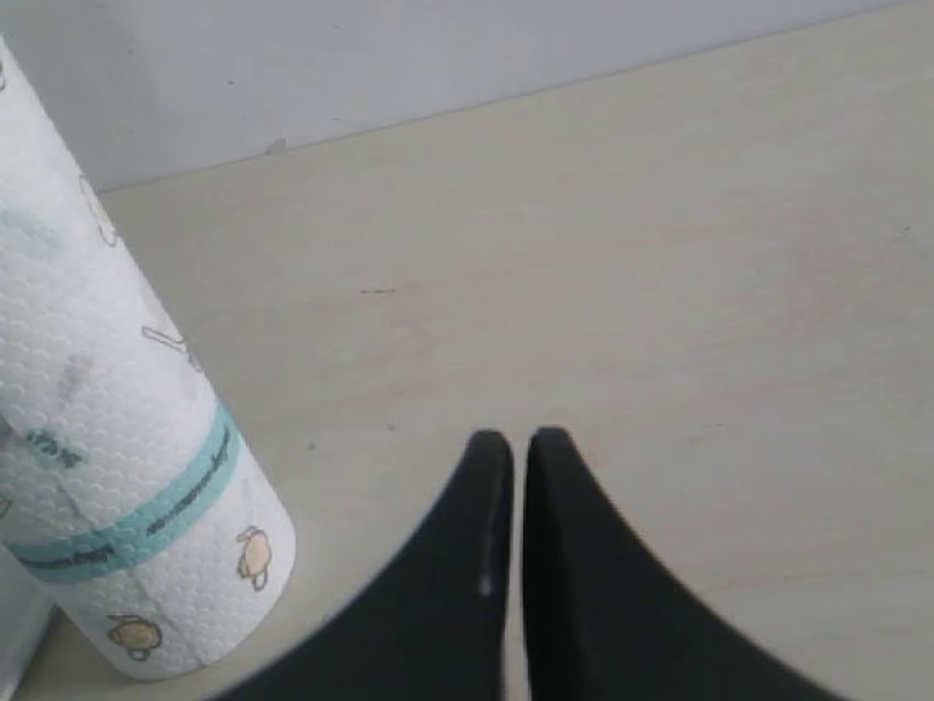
Input: Do you know how far the fingertips are from the white tray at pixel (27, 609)?
Output: 32.1 cm.
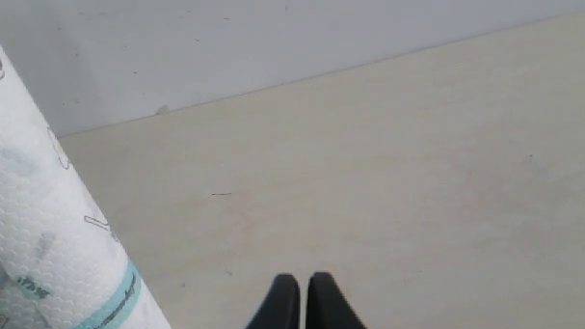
Input: Do you know how far the fingertips are from the paper towel roll?
Output: 20.2 cm.
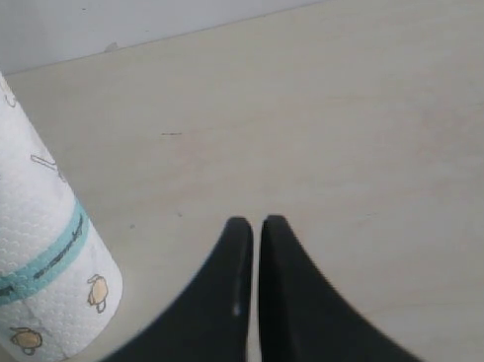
Input: Do you know how far the fingertips are from the paper towel roll?
Output: 20.1 cm.
